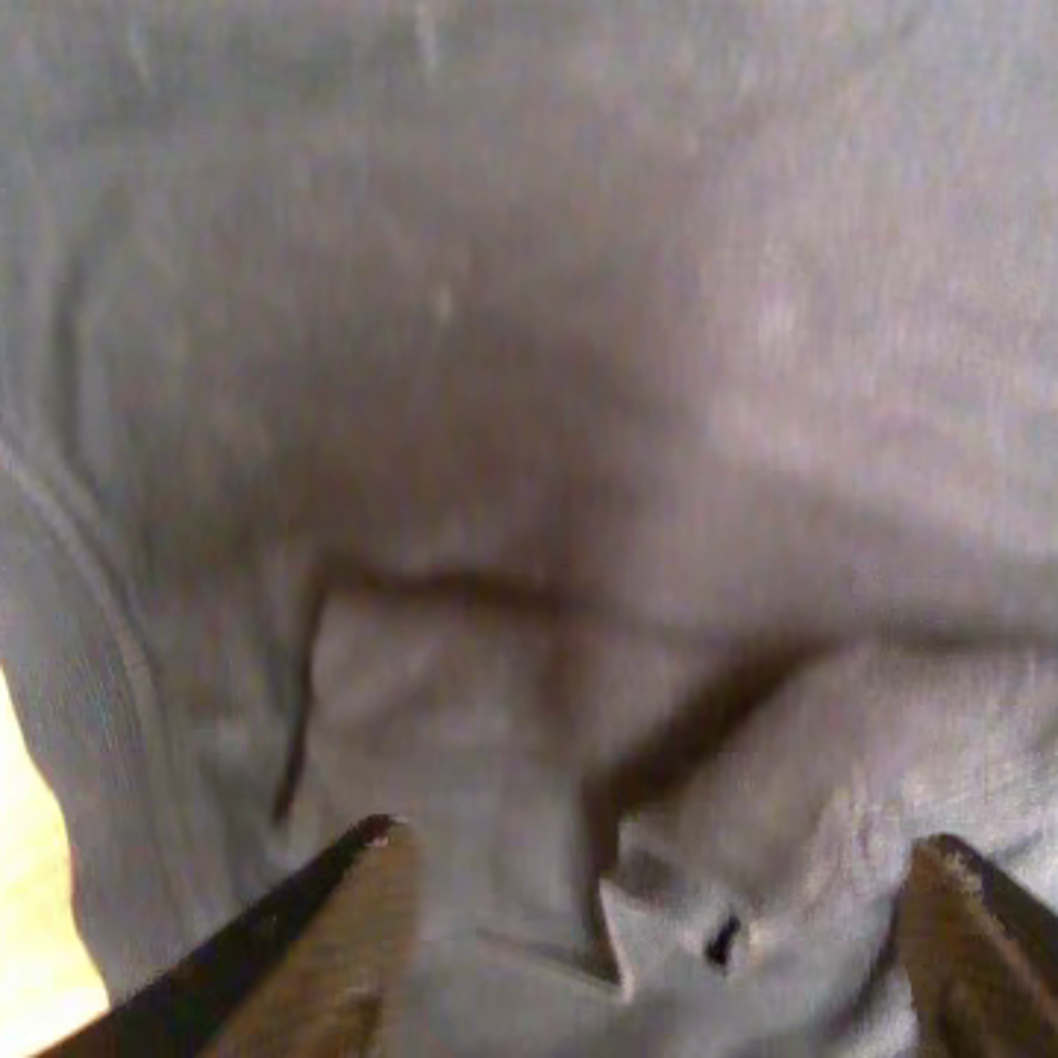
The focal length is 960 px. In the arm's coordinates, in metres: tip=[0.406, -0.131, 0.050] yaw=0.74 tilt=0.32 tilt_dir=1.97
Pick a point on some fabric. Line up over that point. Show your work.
Fabric: at (706, 445)
Spot straight below the gripper: (621, 689)
Offset right in the image ≈ 0.014 m
Offset up in the image ≈ 0.039 m
Image right, in the arm's axes = (cos(yaw), sin(yaw)) = (cos(0.74), sin(0.74)) = (0.738, 0.674)
Image up, in the arm's axes = (-sin(yaw), cos(yaw)) = (-0.674, 0.738)
Move = offset right × image right + offset up × image up = 0.014 × (0.738, 0.674) + 0.039 × (-0.674, 0.738) = (-0.016, 0.038) m
Goal = tip + move = (0.406, -0.131) + (-0.016, 0.038) = (0.390, -0.093) m
Distance to move = √((-0.016)² + 0.038²) = 0.041 m
Lined up to begin with (within 0.02 m)? 0.041 ≥ 0.02, so no
